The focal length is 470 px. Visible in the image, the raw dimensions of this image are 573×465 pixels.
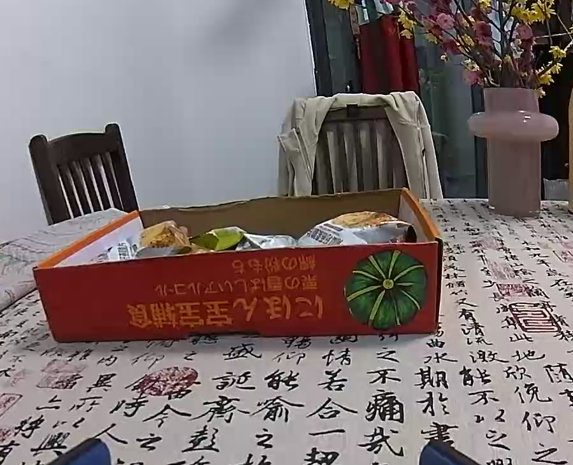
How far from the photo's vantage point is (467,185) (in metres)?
2.197

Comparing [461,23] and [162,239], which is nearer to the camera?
[162,239]

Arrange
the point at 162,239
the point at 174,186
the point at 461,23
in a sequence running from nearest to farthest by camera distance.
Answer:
1. the point at 162,239
2. the point at 461,23
3. the point at 174,186

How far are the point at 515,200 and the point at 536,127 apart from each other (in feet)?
0.401

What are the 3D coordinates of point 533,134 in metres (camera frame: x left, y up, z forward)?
(-0.369, 0.165, 0.641)

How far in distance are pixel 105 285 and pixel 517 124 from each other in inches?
23.88

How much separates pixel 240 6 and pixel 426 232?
1.978m

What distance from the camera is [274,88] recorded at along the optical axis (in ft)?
6.902

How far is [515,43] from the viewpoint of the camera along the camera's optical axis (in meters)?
0.644

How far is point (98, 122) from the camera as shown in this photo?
4.529 feet

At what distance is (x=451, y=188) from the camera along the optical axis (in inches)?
87.60

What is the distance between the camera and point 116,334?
1.203 feet

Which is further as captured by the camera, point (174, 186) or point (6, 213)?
point (174, 186)

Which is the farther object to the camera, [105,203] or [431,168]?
[431,168]

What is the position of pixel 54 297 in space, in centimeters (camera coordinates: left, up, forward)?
(19.6, -4.9, 36.5)

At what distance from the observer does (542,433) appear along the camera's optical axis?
0.207 m

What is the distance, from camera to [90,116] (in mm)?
1342

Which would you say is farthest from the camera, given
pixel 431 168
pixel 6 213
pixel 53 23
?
pixel 431 168

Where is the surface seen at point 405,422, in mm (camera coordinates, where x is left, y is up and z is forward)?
(-65, -100, 234)

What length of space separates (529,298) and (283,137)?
130.8 centimetres

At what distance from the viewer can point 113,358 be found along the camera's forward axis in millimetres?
339

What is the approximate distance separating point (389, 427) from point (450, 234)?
41.6 centimetres

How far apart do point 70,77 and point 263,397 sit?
1.277m
